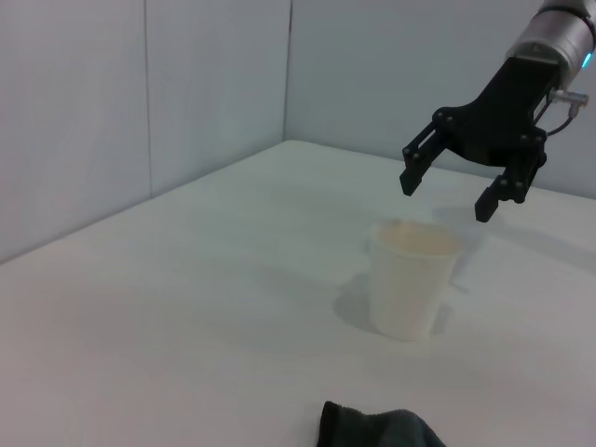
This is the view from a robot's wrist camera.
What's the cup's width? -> 65 millimetres
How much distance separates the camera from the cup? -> 436 millimetres
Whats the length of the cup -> 99 millimetres
